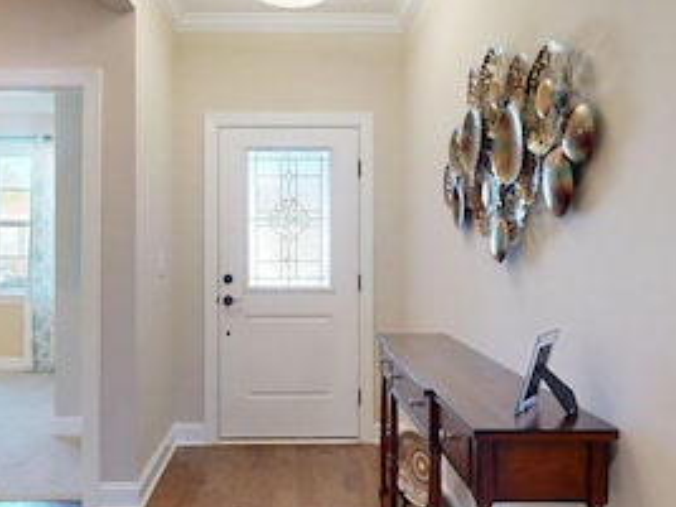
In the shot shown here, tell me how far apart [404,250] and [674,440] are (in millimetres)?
3015

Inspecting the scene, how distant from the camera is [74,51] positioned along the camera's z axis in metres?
3.30

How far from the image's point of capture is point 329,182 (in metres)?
4.45

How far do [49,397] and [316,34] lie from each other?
3.74m

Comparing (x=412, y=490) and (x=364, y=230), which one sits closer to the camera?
(x=412, y=490)

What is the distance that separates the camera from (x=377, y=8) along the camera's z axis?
4.24 meters

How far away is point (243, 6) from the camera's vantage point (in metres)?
4.13

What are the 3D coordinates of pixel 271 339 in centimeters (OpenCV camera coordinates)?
(-43, 54, 443)

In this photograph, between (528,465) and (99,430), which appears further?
(99,430)

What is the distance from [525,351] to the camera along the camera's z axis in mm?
2317

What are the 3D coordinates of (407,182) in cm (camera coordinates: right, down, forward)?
(42, -44, 436)

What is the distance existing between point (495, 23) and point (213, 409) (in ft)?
9.52

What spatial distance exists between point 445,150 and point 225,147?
1570 millimetres

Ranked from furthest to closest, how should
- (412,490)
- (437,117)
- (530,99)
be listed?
(437,117) → (412,490) → (530,99)

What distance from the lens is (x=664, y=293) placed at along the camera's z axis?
1.52m

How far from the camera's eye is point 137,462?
3379 mm

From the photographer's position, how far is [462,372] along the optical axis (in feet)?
7.89

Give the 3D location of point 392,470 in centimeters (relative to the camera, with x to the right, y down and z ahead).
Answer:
(23, 94, 308)

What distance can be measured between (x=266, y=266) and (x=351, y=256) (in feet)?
1.80

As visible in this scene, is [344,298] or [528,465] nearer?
[528,465]

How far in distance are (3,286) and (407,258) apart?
475cm

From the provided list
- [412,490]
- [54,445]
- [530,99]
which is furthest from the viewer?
[54,445]

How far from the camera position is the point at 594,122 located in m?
1.78
